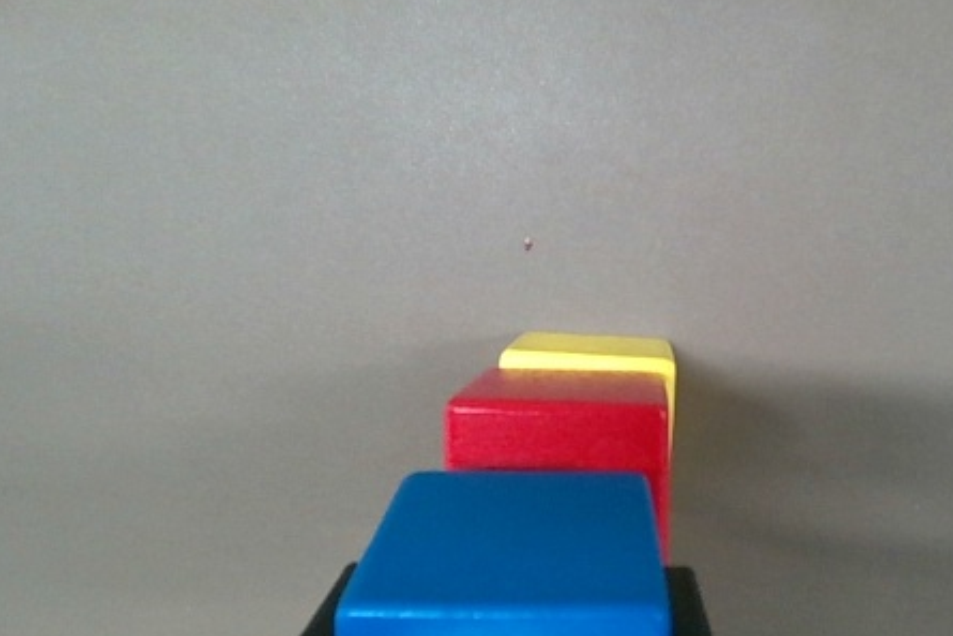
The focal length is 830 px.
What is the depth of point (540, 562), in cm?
13.6
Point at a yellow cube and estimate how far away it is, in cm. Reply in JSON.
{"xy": [587, 356], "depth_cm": 23.4}
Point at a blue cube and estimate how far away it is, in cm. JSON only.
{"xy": [508, 598], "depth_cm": 12.5}
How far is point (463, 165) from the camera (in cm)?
27.5
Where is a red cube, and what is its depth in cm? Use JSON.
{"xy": [557, 433], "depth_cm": 17.8}
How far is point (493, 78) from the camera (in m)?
0.272
